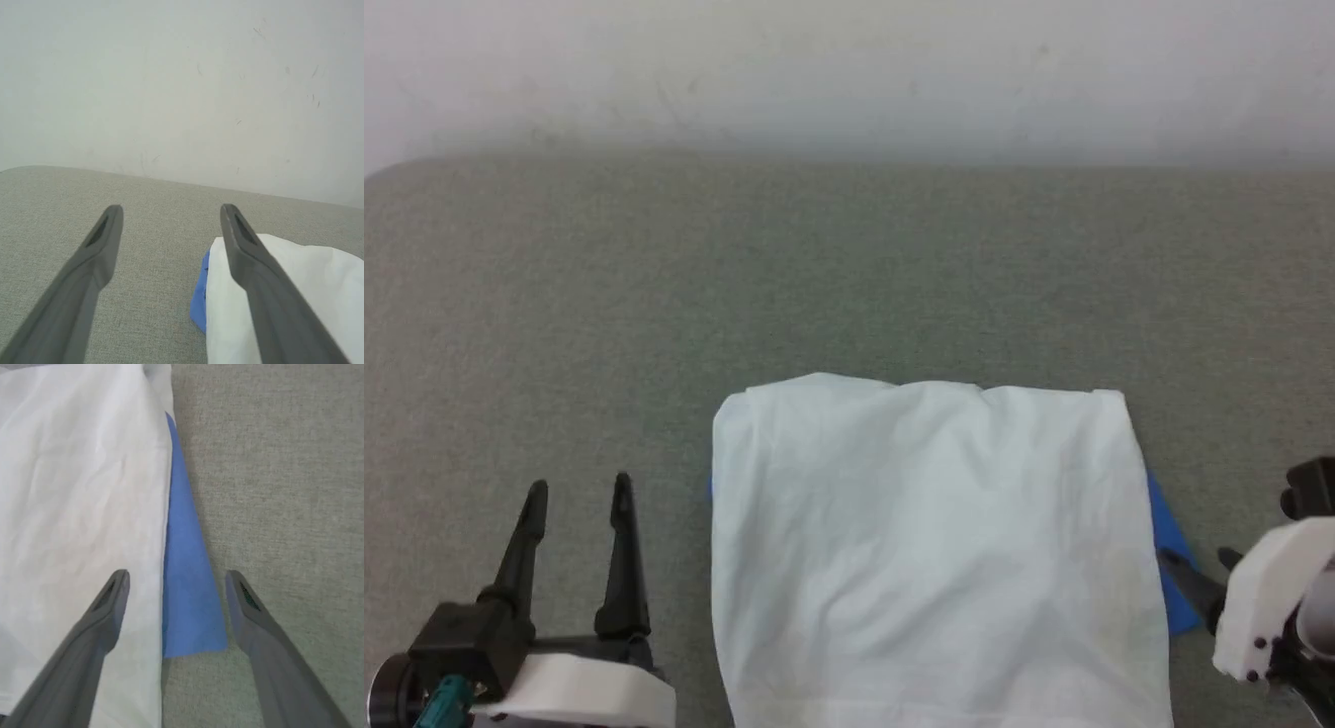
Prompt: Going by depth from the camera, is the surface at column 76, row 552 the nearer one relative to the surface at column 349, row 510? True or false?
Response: False

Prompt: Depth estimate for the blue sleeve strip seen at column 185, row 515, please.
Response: Somewhere near 0.130 metres.

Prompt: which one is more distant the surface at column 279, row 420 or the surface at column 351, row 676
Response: The more distant is the surface at column 279, row 420.

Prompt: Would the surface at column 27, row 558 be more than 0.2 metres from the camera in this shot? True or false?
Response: False

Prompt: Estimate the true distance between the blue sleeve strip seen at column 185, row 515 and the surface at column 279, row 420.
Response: Roughly 0.075 metres.

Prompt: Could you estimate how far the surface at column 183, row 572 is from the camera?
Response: 0.129 metres or so.

